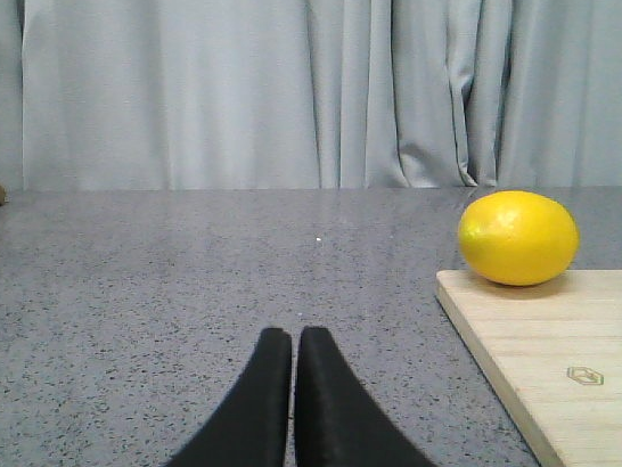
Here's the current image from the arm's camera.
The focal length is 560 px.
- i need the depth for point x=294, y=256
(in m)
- About 0.498 meters
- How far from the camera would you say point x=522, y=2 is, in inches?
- About 26.6 inches
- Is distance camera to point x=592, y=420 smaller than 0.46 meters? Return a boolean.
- True
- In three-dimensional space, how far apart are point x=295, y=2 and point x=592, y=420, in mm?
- About 556 millimeters
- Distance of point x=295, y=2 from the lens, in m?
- About 0.659 meters
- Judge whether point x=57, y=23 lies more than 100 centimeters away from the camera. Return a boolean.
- False
